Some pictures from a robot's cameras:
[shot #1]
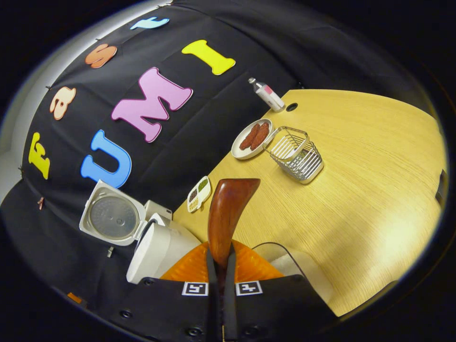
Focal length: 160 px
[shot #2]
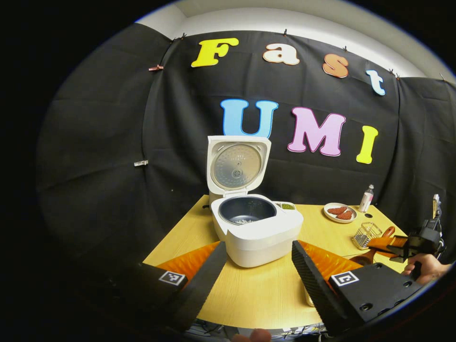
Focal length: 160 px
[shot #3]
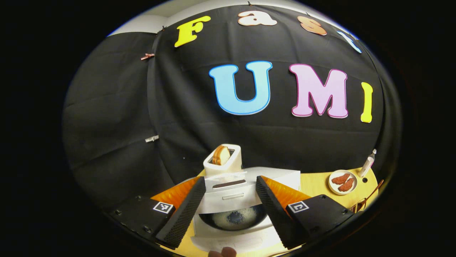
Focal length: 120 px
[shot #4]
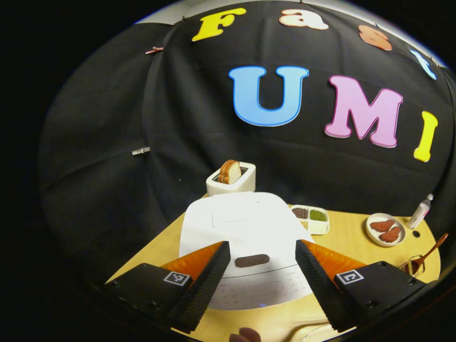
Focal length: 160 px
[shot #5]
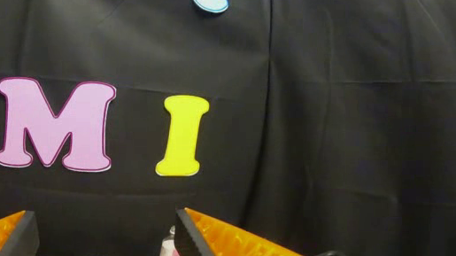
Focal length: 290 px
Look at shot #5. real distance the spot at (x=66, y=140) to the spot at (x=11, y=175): 21.9 cm
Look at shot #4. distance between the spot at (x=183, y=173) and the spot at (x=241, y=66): 68.4 cm
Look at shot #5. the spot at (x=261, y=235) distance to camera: 107.2 cm
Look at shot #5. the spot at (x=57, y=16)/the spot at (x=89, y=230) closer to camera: The spot at (x=57, y=16)
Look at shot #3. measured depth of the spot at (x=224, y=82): 54.5 cm
